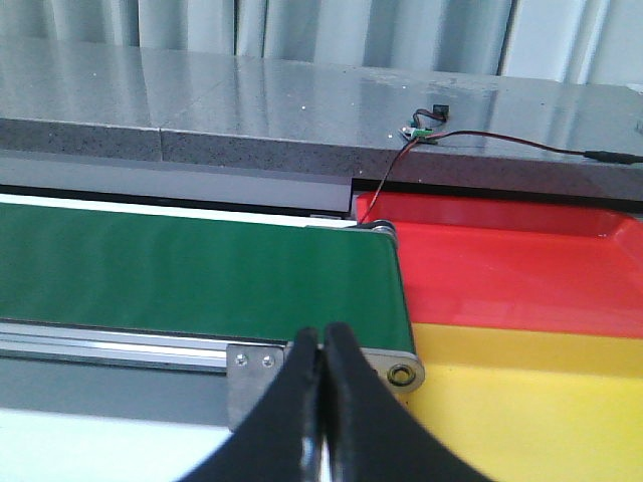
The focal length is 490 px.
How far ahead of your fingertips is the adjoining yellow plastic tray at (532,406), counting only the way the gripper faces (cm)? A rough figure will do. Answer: The adjoining yellow plastic tray at (532,406) is 18 cm ahead.
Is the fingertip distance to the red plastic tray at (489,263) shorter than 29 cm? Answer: no
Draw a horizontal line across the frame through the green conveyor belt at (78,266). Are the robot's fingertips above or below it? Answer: The robot's fingertips appear below the green conveyor belt at (78,266) in the frame.
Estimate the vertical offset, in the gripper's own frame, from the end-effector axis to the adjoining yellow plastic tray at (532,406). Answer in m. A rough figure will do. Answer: The up/down move of the end effector in its own frame that lines it up with the adjoining yellow plastic tray at (532,406) is 0.16 m down.
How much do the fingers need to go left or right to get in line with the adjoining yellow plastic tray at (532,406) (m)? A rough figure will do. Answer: Roughly 0.14 m to the right.
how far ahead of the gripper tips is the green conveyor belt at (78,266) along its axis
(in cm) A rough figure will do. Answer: Roughly 21 cm.
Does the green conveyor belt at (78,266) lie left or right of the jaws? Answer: Going by the photo, left.
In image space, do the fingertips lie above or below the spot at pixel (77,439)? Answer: In the photo, the fingertips are above the spot at pixel (77,439).
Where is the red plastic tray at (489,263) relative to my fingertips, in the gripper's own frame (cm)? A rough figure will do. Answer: In the end effector's own frame, reaching the red plastic tray at (489,263) takes a move of 18 cm to the right, 15 cm down and 38 cm forward.
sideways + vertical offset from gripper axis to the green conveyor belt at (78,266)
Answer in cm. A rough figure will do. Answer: The sideways and vertical offset from the gripper's axis to the green conveyor belt at (78,266) is 17 cm to the left and 7 cm down.
